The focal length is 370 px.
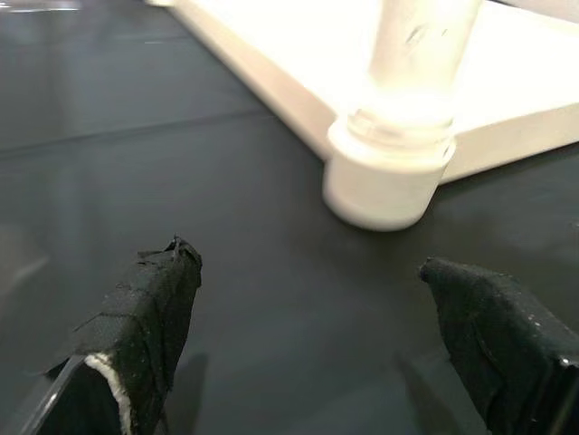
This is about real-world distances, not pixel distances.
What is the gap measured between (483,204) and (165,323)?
206mm

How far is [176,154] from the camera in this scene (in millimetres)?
240

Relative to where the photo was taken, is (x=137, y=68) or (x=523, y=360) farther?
(x=137, y=68)

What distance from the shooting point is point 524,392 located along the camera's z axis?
65 millimetres

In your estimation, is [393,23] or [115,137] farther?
[115,137]

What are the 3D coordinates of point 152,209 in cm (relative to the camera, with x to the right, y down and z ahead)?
(-7.7, -0.2, 20.1)

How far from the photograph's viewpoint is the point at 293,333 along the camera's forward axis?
0.504ft

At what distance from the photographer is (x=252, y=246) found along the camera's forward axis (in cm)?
18.8

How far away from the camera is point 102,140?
0.802 ft

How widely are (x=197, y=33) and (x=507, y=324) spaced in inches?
16.56

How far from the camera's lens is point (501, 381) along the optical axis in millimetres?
71

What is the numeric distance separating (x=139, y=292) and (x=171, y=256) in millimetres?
19

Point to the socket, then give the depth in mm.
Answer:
[387, 177], 168 mm

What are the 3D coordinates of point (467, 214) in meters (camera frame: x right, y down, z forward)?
(0.102, 0.000, 0.215)

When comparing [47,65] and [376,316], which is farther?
[47,65]

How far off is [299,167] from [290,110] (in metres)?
0.05

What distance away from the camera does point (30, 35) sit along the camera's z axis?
363 millimetres

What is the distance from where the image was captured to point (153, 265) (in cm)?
8.3
